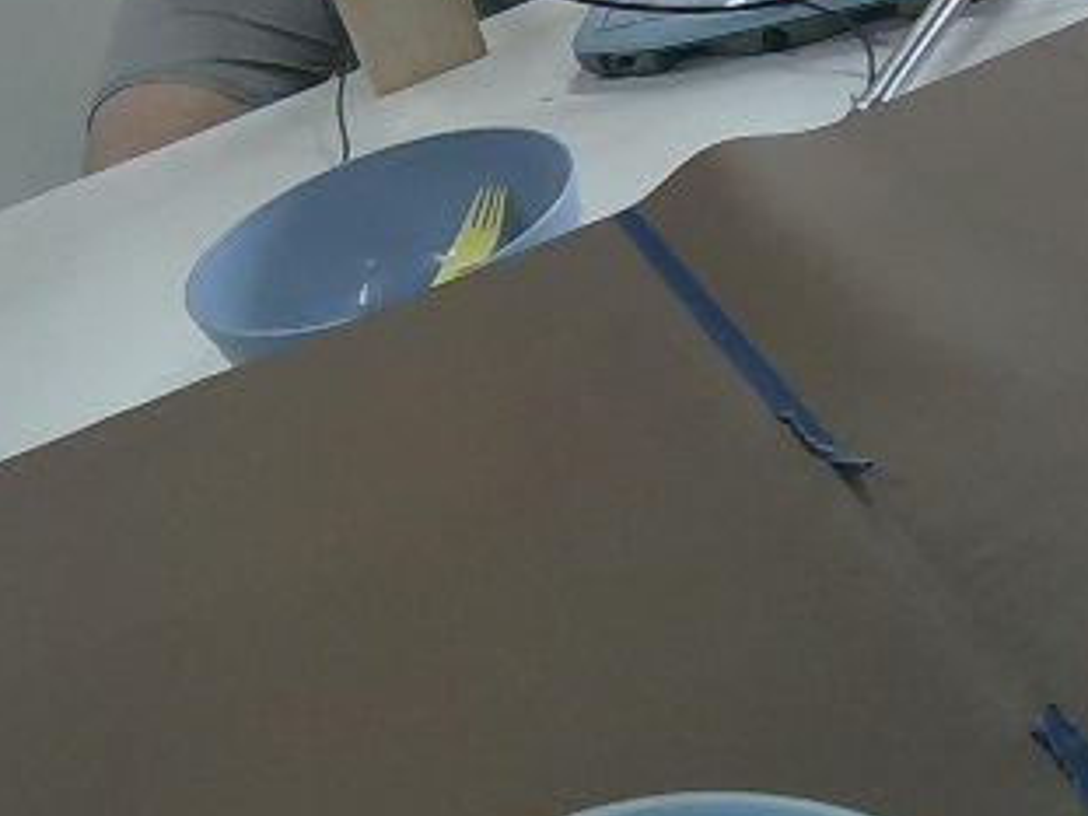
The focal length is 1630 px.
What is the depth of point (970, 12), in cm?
101.4
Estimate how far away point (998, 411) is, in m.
0.491
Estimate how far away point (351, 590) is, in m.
0.514
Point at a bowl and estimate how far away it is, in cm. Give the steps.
Pixel: (348, 243)
Edge pixels: (186, 305), (567, 156)
Size in the image = √((567 − 186)² + (305 − 156)²) = 409 px
Physical size ≈ 19.5 cm
Distance from the camera = focal length × physical size ÷ size in the image = 1630 × 19.5 ÷ 409 = 77.7 cm
